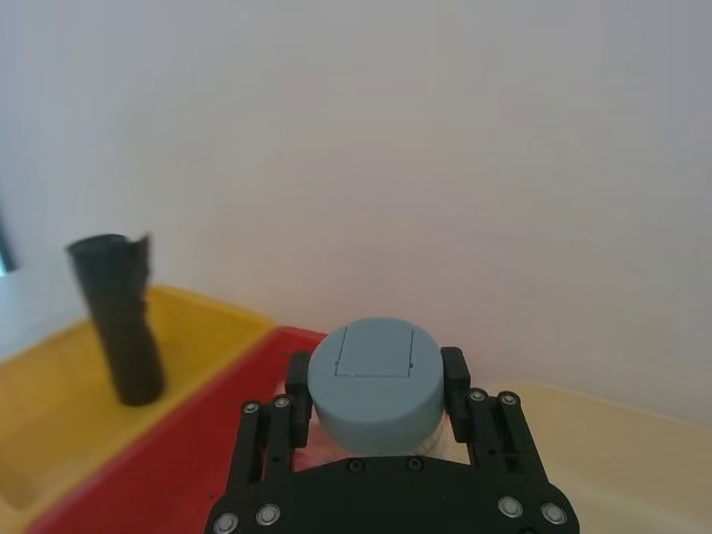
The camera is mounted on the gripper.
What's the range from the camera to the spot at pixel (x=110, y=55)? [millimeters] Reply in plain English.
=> In camera coordinates, the spot at pixel (x=110, y=55) has a depth of 509 mm.
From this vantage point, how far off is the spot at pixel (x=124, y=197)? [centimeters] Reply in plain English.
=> The spot at pixel (x=124, y=197) sits 59 cm from the camera.
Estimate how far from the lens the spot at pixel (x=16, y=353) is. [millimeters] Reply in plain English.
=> Along the camera's viewing axis, the spot at pixel (x=16, y=353) is 378 mm out.
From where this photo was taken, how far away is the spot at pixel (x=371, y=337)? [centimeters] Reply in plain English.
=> Along the camera's viewing axis, the spot at pixel (x=371, y=337) is 17 cm out.
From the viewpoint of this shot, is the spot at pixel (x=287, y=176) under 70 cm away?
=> Yep.
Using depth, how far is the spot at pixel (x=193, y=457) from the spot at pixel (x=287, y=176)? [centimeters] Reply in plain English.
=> The spot at pixel (x=193, y=457) and the spot at pixel (x=287, y=176) sit about 27 cm from each other.
